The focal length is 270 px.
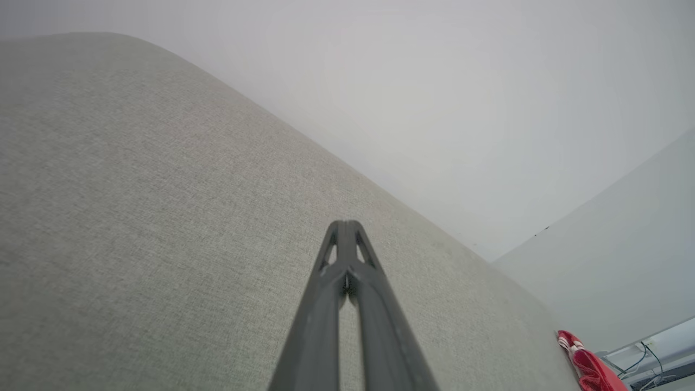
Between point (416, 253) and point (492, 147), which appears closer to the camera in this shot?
point (416, 253)

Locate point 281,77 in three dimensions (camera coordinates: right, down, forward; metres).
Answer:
(-0.117, -0.208, 0.507)

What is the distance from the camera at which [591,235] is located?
749mm

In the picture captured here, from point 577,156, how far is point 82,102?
0.844 metres

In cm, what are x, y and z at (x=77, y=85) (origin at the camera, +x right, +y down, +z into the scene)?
(-22.9, -8.8, 22.1)

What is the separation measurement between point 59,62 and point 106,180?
14.9 centimetres

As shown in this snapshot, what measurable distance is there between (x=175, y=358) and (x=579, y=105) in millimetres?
724

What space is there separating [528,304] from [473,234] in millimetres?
283

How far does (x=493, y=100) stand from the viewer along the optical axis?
20.50 inches

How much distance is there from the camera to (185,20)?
44.9 cm

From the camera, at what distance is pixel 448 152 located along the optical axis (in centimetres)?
59.2

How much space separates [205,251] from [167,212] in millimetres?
40

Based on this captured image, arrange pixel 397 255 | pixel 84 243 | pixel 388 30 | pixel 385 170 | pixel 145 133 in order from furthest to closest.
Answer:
pixel 385 170 → pixel 388 30 → pixel 397 255 → pixel 145 133 → pixel 84 243

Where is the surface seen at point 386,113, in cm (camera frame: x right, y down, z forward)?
(9.0, -15.0, 54.8)

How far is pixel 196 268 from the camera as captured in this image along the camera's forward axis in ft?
0.572

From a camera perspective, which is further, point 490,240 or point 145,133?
point 490,240

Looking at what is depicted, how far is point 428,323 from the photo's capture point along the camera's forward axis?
25.9 centimetres

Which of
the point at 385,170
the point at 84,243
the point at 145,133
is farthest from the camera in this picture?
the point at 385,170

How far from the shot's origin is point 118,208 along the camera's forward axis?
171 mm

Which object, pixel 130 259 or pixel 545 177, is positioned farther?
pixel 545 177

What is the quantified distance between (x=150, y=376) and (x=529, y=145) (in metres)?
0.704

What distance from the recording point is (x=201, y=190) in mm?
219

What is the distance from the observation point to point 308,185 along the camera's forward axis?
1.010 ft
